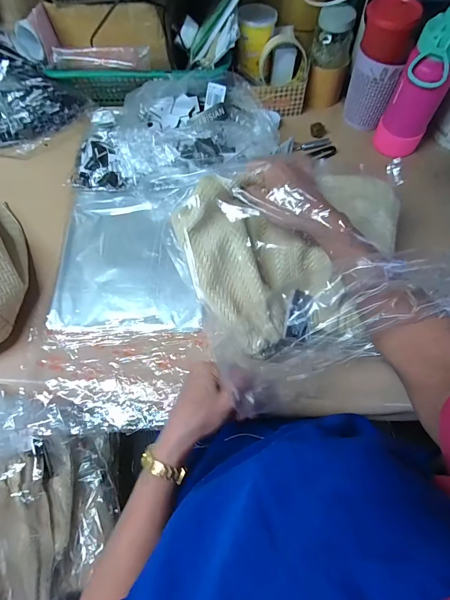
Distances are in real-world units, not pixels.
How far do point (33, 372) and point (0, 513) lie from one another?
17.0 centimetres

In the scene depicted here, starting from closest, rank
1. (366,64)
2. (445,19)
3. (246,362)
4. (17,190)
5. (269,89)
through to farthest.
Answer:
(246,362) < (445,19) < (366,64) < (269,89) < (17,190)

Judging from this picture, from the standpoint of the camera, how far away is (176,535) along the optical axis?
261 millimetres

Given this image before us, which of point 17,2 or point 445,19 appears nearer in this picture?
point 445,19

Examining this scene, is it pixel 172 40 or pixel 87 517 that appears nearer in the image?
pixel 87 517

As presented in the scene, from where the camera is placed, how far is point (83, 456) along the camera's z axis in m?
0.505

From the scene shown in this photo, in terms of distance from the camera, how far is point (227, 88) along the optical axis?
0.609 metres

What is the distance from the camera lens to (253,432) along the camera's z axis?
436 millimetres

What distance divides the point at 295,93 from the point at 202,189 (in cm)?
38.8

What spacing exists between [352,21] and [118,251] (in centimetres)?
54.2

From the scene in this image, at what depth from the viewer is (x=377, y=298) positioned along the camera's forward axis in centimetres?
34.9

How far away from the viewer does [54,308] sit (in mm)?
492

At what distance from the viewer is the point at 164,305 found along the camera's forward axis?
0.494 meters

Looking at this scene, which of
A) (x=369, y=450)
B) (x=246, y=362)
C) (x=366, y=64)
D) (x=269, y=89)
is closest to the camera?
(x=369, y=450)

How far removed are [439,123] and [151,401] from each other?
673mm

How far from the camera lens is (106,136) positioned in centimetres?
57.1

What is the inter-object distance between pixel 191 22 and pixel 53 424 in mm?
706

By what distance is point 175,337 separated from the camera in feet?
1.557

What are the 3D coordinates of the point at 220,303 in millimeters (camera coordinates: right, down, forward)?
(-6, 5, 398)

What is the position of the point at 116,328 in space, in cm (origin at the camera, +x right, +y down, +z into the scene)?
(-15.8, 4.2, 47.8)

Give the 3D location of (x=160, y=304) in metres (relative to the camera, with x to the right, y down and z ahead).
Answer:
(-0.097, 0.009, 0.495)

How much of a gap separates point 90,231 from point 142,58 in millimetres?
328

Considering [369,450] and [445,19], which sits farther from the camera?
[445,19]
